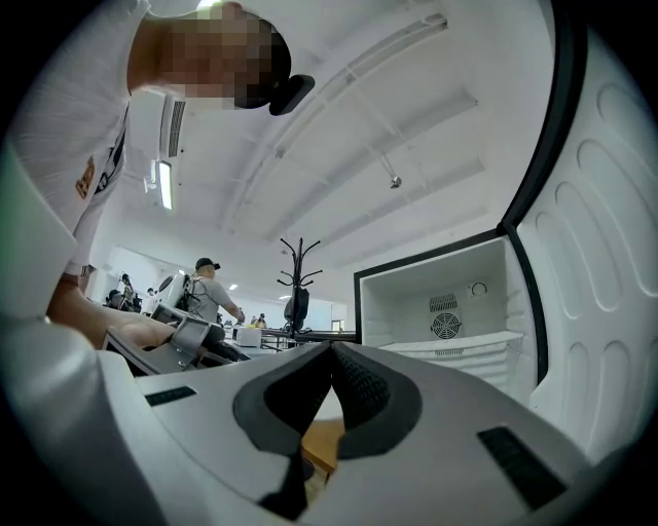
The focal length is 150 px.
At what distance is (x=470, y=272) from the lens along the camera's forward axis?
0.414 meters

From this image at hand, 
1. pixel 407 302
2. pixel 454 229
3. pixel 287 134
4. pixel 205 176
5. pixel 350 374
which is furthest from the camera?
pixel 454 229

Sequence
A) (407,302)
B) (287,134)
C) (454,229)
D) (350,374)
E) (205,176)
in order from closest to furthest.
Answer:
(350,374), (407,302), (287,134), (205,176), (454,229)

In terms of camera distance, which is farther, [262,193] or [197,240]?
[197,240]

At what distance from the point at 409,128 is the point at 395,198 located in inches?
52.09

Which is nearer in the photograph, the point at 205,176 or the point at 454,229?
the point at 205,176

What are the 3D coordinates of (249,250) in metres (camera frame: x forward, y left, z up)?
(4.125, 2.311, 0.452)

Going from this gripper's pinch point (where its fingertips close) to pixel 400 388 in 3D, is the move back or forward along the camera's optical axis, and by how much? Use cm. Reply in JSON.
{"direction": "back", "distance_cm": 5.6}

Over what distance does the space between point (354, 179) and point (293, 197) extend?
1221 millimetres

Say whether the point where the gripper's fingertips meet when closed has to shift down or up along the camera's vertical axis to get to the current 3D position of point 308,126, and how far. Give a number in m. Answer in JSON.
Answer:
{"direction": "up", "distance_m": 2.019}

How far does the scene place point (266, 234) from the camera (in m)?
3.795

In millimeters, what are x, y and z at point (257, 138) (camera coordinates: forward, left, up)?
(1823, 1096, 1918)

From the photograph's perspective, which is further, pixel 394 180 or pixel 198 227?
pixel 198 227

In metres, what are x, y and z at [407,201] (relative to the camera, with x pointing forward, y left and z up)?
(2.872, -1.570, 1.315)

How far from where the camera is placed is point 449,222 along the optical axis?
3.112m

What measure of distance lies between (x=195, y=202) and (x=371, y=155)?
12.178 feet

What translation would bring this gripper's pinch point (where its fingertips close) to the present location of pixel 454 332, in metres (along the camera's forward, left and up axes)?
(0.325, -0.436, -0.176)

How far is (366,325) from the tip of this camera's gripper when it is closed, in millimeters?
465

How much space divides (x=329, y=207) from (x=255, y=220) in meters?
1.759

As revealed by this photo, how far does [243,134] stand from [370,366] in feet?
9.638

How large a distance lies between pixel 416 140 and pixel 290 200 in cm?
250.3

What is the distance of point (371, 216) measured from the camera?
328.4cm

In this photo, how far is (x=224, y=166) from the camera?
2.140m

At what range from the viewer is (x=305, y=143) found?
6.683 feet

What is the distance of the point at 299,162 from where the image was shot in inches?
90.76

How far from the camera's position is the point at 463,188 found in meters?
2.359

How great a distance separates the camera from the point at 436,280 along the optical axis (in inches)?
19.08
